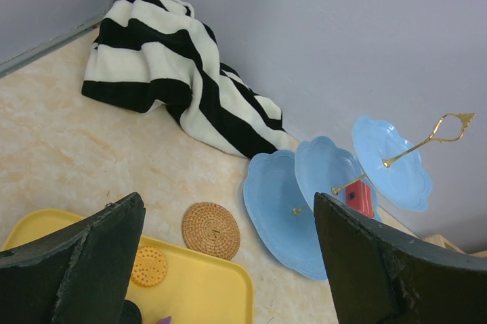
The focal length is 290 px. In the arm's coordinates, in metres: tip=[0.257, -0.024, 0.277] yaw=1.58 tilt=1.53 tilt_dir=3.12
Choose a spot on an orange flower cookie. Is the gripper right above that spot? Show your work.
Orange flower cookie: at (150, 263)
Where the gripper would land: (106, 299)
Offset right in the picture ≈ 0.039 m
Offset up in the picture ≈ 0.043 m
Picture right, in the arm's axes = (cos(yaw), sin(yaw)) = (cos(1.58), sin(1.58)) = (-0.009, 1.000)
Picture up, in the arm's axes = (-sin(yaw), cos(yaw)) = (-1.000, -0.009)
Move = offset right · picture right + offset up · picture up = 0.039 · (-0.009, 1.000) + 0.043 · (-1.000, -0.009) = (-0.043, 0.039) m
Goal = tip + move = (0.257, -0.024) + (-0.043, 0.039) = (0.214, 0.015) m
Distance to move = √((-0.043)² + 0.039²) = 0.058 m
Lined up (within 0.02 m)? 0.058 ≥ 0.02, so no
